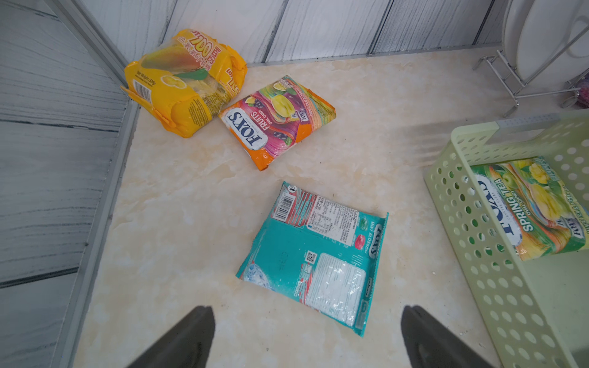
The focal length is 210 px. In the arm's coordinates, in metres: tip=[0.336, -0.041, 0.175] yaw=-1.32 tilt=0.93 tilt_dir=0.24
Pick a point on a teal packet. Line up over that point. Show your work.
Teal packet: pixel (313, 256)
Going straight down, the gripper lands at: (301, 307)
Error right in the picture ~ 0.015 m
Error up in the picture ~ 0.052 m
Picture right, in the arm's axes = (cos(yaw), sin(yaw)) = (cos(-1.32), sin(-1.32)) = (0.248, -0.969)
Picture up, in the arm's axes = (-sin(yaw), cos(yaw)) = (0.969, 0.248)
Move = error right * picture right + error up * picture up = 0.015 * (0.248, -0.969) + 0.052 * (0.969, 0.248) = (0.054, -0.002) m
New position = tip + move = (0.336, -0.041) + (0.054, -0.002) = (0.390, -0.043) m
Length of the move = sqrt(0.054**2 + (-0.002)**2) = 0.054 m
Lined up before the move (within 0.02 m)? 0.054 >= 0.02, so no
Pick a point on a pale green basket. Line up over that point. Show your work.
Pale green basket: pixel (530, 295)
Going straight down, the gripper lands at: (301, 307)
Error right in the picture ~ 0.199 m
Error up in the picture ~ 0.008 m
Picture right, in the arm's axes = (cos(yaw), sin(yaw)) = (cos(-1.32), sin(-1.32)) = (0.248, -0.969)
Picture up, in the arm's axes = (-sin(yaw), cos(yaw)) = (0.969, 0.248)
Move = error right * picture right + error up * picture up = 0.199 * (0.248, -0.969) + 0.008 * (0.969, 0.248) = (0.057, -0.191) m
New position = tip + move = (0.336, -0.041) + (0.057, -0.191) = (0.393, -0.232) m
Length of the move = sqrt(0.057**2 + (-0.191)**2) = 0.199 m
Lined up before the move (within 0.02 m)? 0.199 >= 0.02, so no
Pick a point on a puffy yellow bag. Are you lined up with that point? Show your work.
Puffy yellow bag: pixel (185, 79)
Going straight down, the gripper lands at: (301, 307)
Error right in the picture ~ -0.181 m
Error up in the picture ~ 0.298 m
Picture right, in the arm's axes = (cos(yaw), sin(yaw)) = (cos(-1.32), sin(-1.32)) = (0.248, -0.969)
Picture up, in the arm's axes = (-sin(yaw), cos(yaw)) = (0.969, 0.248)
Move = error right * picture right + error up * picture up = -0.181 * (0.248, -0.969) + 0.298 * (0.969, 0.248) = (0.244, 0.249) m
New position = tip + move = (0.336, -0.041) + (0.244, 0.249) = (0.580, 0.208) m
Length of the move = sqrt(0.244**2 + 0.249**2) = 0.349 m
Lined up (within 0.02 m)? 0.349 >= 0.02, so no
